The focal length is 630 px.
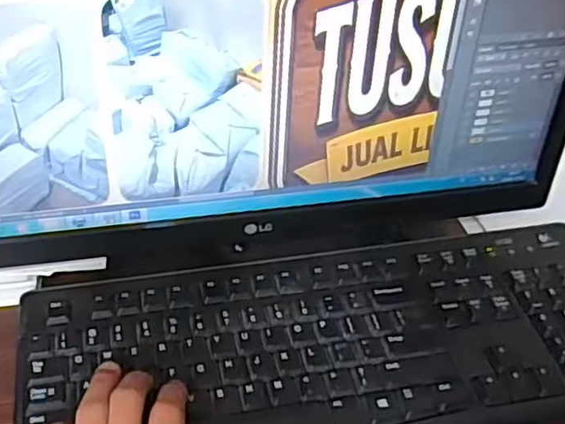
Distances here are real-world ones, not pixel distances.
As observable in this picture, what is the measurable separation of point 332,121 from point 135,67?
133 millimetres

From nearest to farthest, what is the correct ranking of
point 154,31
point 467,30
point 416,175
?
point 154,31
point 467,30
point 416,175

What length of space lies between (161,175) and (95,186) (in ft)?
0.142

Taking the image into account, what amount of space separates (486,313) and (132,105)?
0.294m

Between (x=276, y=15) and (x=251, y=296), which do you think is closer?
(x=276, y=15)

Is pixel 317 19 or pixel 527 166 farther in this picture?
pixel 527 166

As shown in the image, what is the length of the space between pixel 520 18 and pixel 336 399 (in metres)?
0.264

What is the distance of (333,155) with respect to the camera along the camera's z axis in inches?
16.92

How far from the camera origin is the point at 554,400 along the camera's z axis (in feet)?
1.492

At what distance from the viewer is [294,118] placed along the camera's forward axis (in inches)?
15.86

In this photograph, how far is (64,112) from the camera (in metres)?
0.358

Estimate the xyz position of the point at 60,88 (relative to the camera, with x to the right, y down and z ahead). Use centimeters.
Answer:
(-13.0, -7.2, 34.9)

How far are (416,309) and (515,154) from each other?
5.10 inches

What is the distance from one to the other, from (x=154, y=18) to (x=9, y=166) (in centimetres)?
13.2

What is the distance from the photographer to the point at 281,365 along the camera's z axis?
0.436m

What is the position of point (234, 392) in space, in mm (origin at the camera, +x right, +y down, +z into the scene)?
(-33, 116, 419)

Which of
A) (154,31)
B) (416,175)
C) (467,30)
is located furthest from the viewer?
(416,175)

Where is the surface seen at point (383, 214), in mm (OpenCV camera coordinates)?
(84, 1, 560)

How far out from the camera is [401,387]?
0.437 meters

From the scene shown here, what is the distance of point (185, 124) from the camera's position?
0.384 m

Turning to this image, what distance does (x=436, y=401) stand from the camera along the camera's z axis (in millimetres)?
435

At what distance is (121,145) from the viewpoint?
382mm

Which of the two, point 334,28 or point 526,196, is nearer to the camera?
point 334,28
